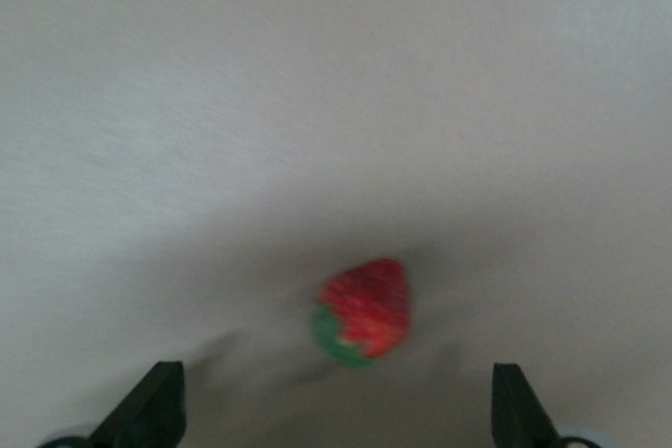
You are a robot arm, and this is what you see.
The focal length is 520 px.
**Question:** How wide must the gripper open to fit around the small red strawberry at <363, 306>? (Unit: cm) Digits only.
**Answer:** 3.2

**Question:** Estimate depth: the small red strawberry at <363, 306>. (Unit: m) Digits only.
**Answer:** 0.174

